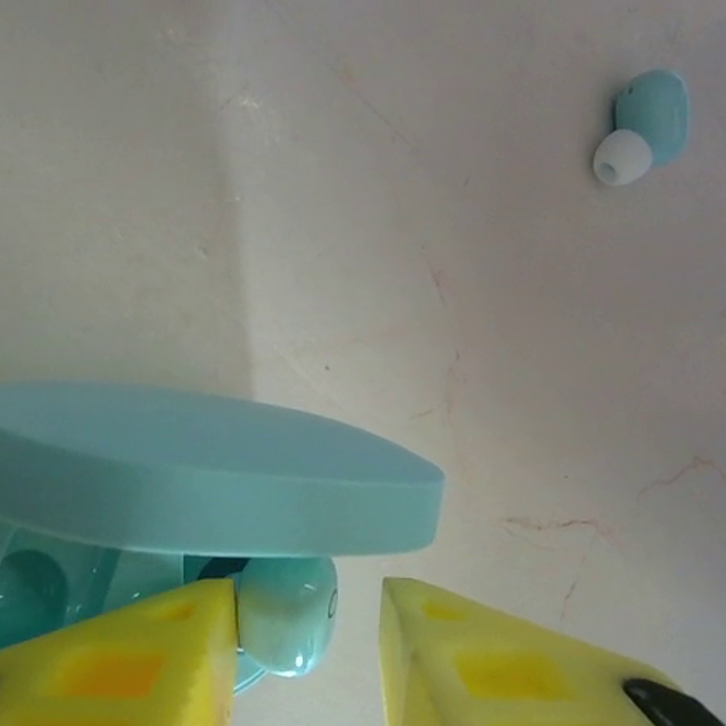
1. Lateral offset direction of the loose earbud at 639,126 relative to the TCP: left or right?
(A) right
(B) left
A
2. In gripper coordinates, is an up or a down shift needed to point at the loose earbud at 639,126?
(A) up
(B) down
A
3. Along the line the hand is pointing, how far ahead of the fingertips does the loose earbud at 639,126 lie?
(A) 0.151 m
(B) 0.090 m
B
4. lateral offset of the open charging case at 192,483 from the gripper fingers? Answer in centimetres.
Left by 1.1 cm
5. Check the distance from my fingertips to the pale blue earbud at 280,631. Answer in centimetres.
1.1 cm
